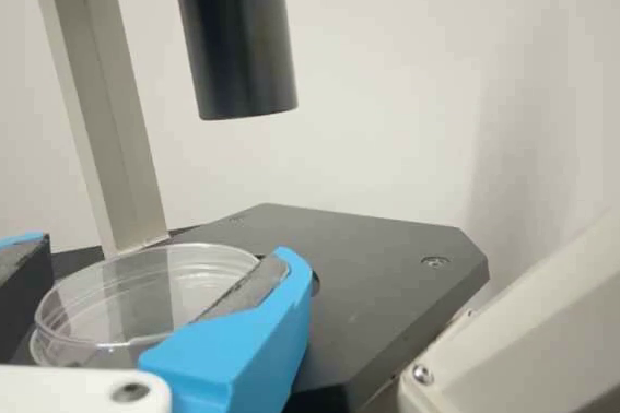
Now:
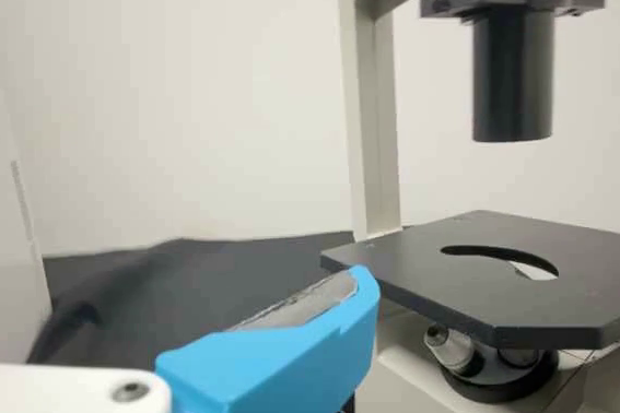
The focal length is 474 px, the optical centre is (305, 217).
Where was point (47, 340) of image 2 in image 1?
out of view
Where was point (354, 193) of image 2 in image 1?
[92, 194]
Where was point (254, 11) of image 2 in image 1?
out of view
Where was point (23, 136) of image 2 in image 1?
out of view
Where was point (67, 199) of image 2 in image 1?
out of view
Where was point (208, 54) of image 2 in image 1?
out of view
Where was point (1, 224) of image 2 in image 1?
out of view
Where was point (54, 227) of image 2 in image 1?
out of view
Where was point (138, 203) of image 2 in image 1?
out of view
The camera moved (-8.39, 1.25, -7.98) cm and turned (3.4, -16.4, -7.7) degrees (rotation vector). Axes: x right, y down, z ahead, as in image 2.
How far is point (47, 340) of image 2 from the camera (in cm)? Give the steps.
Match in image 1: out of view, so can't triangulate
Depth by eye ≈ 64.9 cm
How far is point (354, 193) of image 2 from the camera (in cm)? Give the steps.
Match in image 1: (92, 194)
Lens distortion: small
Corrected for the turn = (92, 194) rotated by (-3.4, 16.4, 7.7) degrees = (243, 206)
Shift in x = 243 − 354 = -111 px
Pixels from centre = 243 − 305 = -62 px
Depth = (focal length × move right − pixels from centre × move ahead) ÷ shift = (474 × (-8.39) − (-62) × (-7.98)) ÷ (-111) = (-3976.86 − 494.76) ÷ (-111) = -4471.62 ÷ (-111) = 40.3 cm
